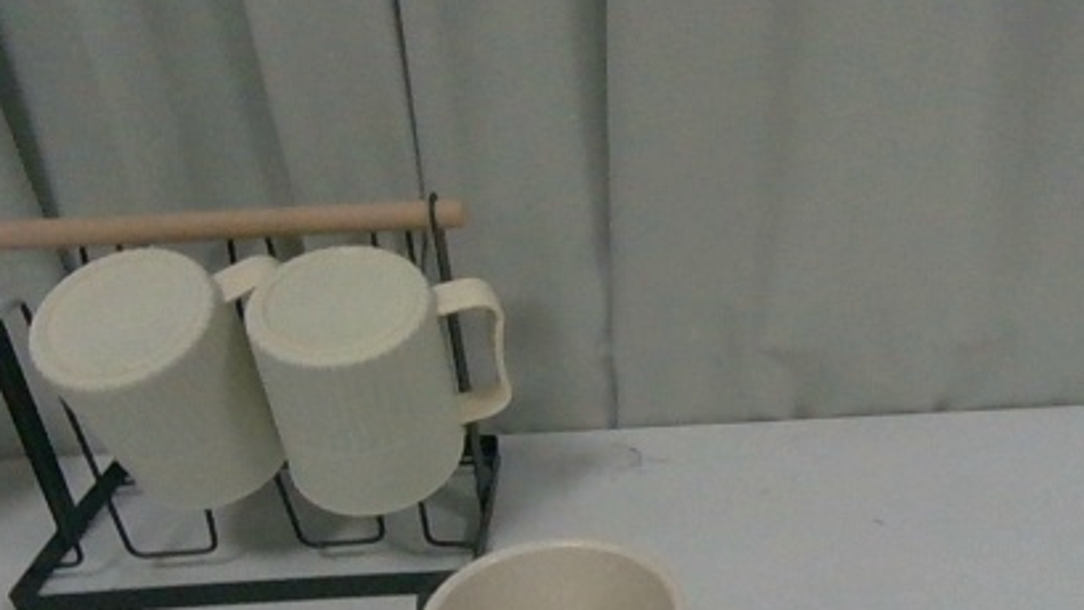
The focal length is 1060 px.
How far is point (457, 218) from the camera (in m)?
0.489
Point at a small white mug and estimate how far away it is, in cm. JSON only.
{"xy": [141, 346], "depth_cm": 42.3}
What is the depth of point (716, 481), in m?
0.615
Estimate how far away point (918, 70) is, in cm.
52.9
